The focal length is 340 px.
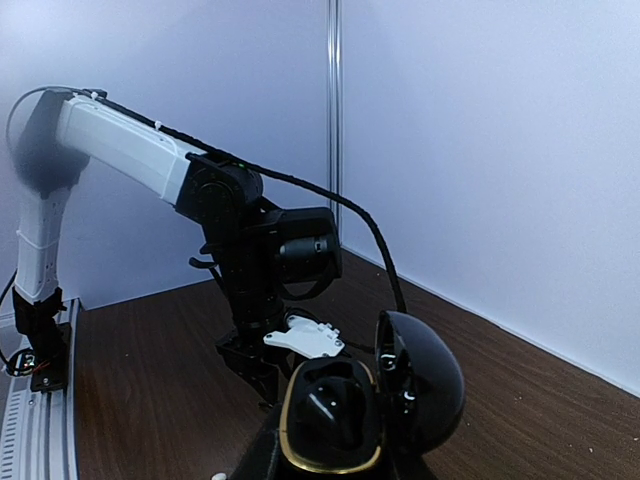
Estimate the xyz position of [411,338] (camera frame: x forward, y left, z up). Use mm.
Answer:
(86, -23, -27)

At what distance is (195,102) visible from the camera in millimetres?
685

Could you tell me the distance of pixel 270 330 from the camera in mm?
345

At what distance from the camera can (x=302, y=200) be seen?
0.93m

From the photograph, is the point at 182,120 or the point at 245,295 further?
the point at 182,120

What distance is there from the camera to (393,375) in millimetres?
81

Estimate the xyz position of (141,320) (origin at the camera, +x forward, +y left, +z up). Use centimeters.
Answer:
(58.9, 36.2, -16.3)

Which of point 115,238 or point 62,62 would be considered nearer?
point 62,62

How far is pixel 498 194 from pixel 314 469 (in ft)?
2.00

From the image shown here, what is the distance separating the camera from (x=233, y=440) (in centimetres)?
35.4

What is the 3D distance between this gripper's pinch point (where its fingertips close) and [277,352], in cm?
26.6

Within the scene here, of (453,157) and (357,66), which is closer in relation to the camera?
(453,157)

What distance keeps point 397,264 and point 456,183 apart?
26.7cm

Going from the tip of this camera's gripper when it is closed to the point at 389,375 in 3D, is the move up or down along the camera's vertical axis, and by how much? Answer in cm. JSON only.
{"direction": "up", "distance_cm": 1.9}

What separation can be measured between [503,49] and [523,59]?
0.144 feet

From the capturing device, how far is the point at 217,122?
72.8cm

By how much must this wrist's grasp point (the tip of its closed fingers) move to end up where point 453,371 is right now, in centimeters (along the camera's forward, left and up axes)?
(-1.4, -3.1, 2.0)

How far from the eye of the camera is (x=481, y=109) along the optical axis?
55.0 cm

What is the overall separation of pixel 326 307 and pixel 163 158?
45.6 centimetres

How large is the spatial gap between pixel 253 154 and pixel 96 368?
0.59 metres

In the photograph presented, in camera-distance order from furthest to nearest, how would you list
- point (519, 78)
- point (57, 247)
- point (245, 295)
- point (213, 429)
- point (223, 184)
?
point (519, 78) > point (57, 247) > point (213, 429) > point (245, 295) > point (223, 184)

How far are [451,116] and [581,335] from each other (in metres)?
0.48

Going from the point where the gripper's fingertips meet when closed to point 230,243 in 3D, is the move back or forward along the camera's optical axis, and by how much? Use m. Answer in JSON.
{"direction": "forward", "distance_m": 0.218}

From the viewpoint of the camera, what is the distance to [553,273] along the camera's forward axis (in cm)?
49.1

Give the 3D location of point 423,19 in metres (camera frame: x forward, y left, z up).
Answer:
(0.593, -0.208, 0.461)

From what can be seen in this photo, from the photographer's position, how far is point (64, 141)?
0.932 feet

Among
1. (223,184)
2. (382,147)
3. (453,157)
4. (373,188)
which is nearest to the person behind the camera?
(223,184)
